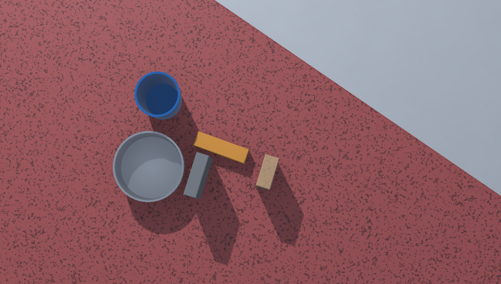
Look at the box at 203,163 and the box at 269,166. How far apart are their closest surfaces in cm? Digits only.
6.3
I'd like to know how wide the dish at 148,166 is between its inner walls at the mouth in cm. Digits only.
8.4
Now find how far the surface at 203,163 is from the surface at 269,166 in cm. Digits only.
7.9
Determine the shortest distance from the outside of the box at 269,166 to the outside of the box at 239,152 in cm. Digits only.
2.1
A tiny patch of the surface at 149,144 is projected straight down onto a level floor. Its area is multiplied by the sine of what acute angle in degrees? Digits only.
90
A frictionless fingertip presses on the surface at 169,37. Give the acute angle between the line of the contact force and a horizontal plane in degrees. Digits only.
90
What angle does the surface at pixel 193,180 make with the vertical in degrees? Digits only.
90
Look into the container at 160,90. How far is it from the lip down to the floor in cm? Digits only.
5.6
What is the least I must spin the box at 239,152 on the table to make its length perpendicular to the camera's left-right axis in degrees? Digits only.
69
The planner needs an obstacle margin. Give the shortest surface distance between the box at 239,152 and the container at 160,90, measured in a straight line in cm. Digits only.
3.7
